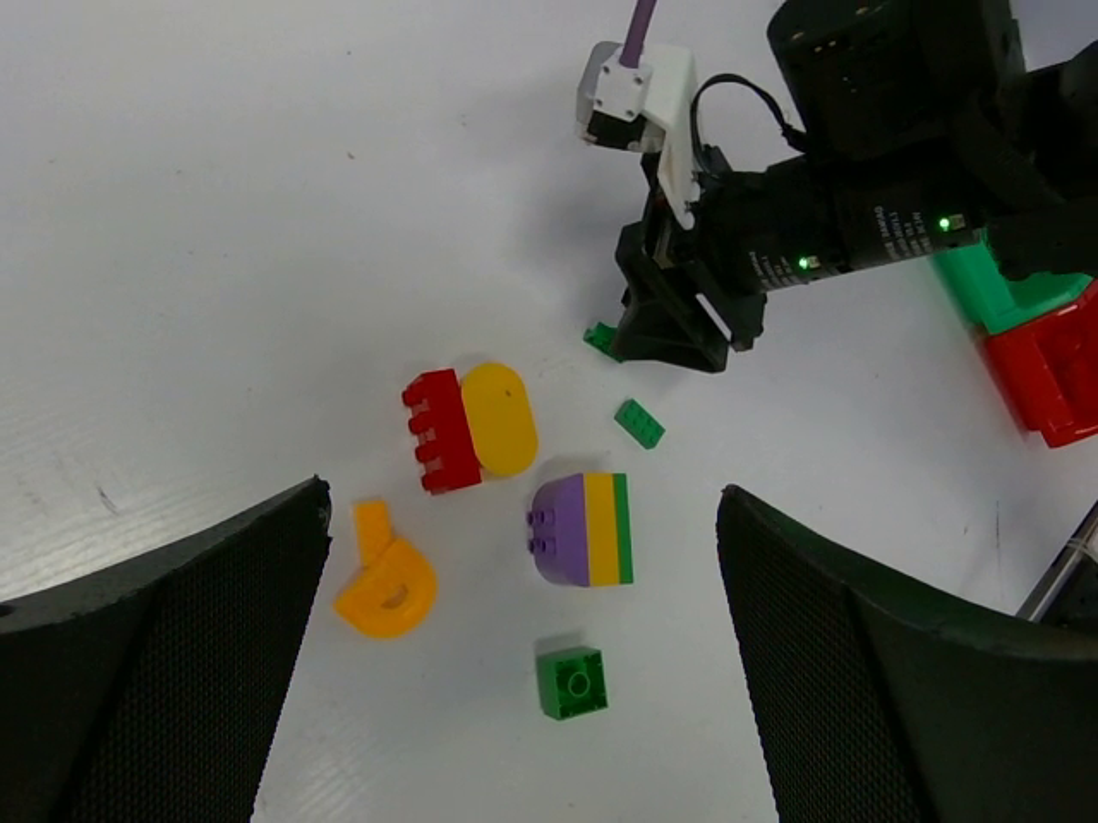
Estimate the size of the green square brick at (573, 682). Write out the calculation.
Real size ≈ 3.7 cm
Opposite edges: (538, 688), (603, 678)
Apparent size = √((603 - 538)² + (688 - 678)²) = 66 px
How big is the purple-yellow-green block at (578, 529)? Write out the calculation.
Real size ≈ 6.1 cm
Opposite edges: (575, 476), (583, 585)
Apparent size = √((583 - 575)² + (585 - 476)²) = 109 px
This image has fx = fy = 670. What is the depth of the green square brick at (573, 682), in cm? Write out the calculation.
Distance = focal length × real size / apparent size = 670 × 3.7 / 66 = 37.6 cm
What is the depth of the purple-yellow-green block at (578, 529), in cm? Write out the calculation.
Distance = focal length × real size / apparent size = 670 × 6.1 / 109 = 37.5 cm
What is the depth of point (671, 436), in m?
0.454
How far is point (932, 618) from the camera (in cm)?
7.6
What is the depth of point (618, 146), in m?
0.289
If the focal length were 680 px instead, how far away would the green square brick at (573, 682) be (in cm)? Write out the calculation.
Distance = focal length × real size / apparent size = 680 × 3.7 / 66 = 38.1 cm
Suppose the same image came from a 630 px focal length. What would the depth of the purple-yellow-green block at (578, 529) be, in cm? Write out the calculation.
Distance = focal length × real size / apparent size = 630 × 6.1 / 109 = 35.3 cm
